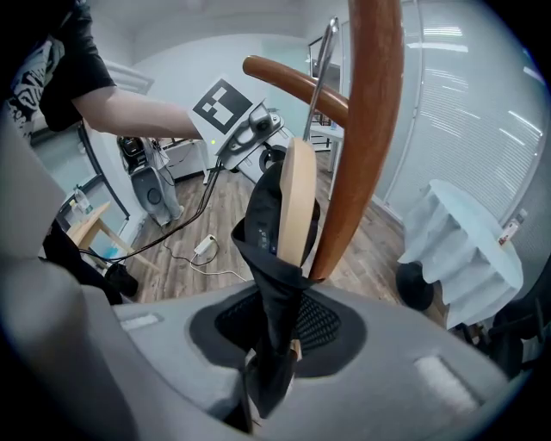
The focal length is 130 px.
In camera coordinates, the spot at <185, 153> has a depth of 1.916 m.
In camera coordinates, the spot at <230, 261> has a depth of 1.017 m.
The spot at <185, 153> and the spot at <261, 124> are 2.632 m apart.
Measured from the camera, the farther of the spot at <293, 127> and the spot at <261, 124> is the spot at <293, 127>.
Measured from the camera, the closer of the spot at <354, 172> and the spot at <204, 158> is the spot at <354, 172>.
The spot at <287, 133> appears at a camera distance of 0.165 m.
